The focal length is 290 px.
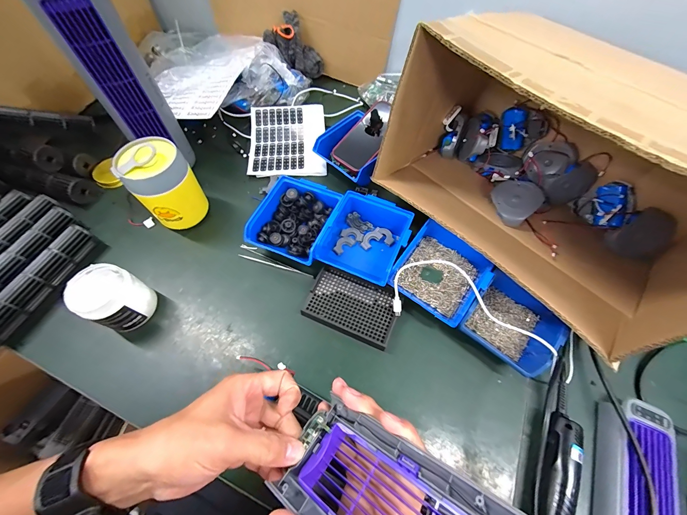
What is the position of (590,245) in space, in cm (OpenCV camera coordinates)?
(40.8, -1.9, 48.0)

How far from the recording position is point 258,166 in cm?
59.3

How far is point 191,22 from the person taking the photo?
2.583ft

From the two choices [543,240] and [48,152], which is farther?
[48,152]

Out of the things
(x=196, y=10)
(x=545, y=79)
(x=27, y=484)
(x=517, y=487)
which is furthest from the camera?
(x=196, y=10)

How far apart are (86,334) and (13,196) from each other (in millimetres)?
295

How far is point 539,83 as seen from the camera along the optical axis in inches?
11.40

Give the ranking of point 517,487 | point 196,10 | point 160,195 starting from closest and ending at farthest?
point 517,487
point 160,195
point 196,10

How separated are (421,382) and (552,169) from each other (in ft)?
1.429

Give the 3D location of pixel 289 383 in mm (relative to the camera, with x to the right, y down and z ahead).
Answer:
(-53, 124, 285)

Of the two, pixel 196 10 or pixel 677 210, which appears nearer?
pixel 677 210

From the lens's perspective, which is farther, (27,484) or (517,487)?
(517,487)

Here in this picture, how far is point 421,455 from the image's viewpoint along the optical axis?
0.208m

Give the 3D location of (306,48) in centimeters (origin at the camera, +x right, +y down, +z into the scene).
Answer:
(-8.8, -50.1, 69.4)

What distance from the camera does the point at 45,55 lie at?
0.668 meters

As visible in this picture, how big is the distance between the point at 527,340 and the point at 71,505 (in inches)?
20.43

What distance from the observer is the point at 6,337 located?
0.423 metres

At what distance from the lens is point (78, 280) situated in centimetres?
39.3

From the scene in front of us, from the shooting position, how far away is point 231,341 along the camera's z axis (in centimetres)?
42.8

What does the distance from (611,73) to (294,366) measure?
0.528 metres

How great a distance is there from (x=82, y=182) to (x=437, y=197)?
635 mm

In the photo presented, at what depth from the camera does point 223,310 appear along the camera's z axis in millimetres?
455

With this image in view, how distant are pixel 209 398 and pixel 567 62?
1.669 feet
